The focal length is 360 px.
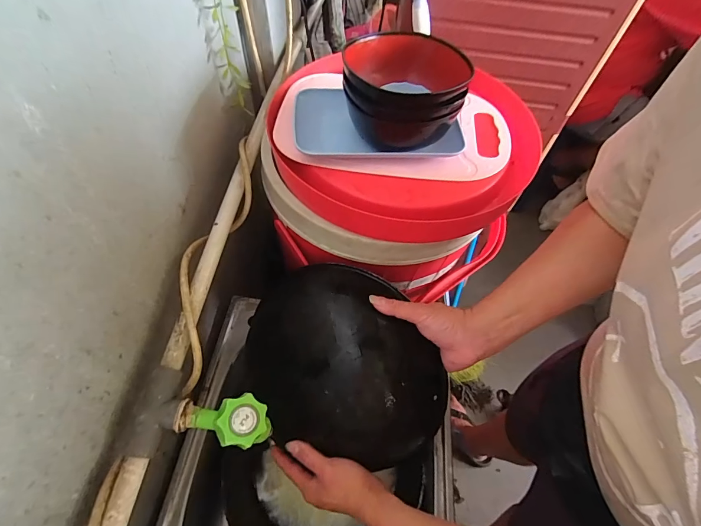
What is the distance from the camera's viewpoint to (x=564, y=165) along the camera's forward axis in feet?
5.44

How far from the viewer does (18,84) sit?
0.24 m

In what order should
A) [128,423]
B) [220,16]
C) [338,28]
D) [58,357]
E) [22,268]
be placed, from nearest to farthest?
1. [22,268]
2. [58,357]
3. [128,423]
4. [220,16]
5. [338,28]

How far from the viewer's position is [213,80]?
1.801 feet

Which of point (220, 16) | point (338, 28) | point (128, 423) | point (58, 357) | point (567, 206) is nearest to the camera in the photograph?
point (58, 357)

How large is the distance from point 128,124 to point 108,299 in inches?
6.96

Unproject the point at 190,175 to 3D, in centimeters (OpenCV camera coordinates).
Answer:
(-22.2, -12.1, 49.4)

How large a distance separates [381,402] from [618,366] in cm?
25.1

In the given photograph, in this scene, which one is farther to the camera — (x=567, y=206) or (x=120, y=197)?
(x=567, y=206)

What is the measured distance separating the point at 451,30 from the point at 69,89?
1.945ft

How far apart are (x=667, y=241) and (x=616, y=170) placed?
0.12 metres

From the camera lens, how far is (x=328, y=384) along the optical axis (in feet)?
1.44

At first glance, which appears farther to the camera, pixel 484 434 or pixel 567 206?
pixel 567 206

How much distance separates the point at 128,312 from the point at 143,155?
17.0 centimetres

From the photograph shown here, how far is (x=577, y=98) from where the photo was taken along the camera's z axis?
72.2 cm

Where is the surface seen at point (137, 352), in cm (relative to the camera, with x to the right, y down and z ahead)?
(-24.6, 10.3, 41.3)

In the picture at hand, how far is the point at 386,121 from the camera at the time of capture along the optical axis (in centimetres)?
42.0

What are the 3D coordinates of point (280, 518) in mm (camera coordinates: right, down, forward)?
(-112, 410, 574)

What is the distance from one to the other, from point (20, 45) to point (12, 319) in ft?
0.62

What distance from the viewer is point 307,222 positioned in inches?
19.34

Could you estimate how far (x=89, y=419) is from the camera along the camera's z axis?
34.0cm

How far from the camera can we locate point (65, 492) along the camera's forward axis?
0.32 meters

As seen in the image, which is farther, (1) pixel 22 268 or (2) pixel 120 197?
(2) pixel 120 197
